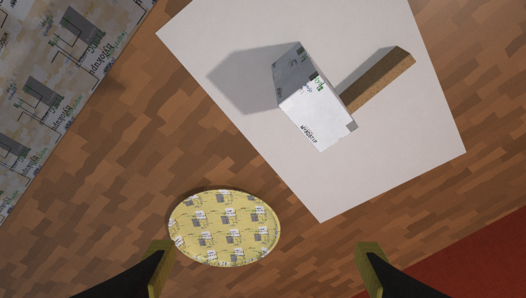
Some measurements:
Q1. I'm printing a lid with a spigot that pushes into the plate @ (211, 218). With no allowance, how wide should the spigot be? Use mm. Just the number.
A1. 183

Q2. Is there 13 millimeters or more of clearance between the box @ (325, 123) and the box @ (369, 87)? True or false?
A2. True

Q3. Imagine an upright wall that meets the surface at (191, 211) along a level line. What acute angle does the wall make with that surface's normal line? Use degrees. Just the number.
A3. 0

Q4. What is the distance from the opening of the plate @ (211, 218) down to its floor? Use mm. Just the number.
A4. 12

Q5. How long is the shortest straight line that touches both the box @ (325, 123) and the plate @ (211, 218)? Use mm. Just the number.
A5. 167

